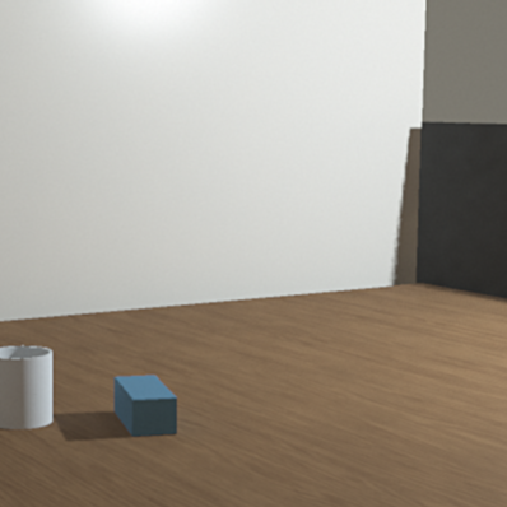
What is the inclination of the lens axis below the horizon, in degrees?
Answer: 7°.
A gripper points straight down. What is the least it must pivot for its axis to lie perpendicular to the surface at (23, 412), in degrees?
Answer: 89°.
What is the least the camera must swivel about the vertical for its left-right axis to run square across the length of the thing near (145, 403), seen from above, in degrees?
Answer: 16°.
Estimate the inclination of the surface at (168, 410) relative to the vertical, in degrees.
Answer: 0°.
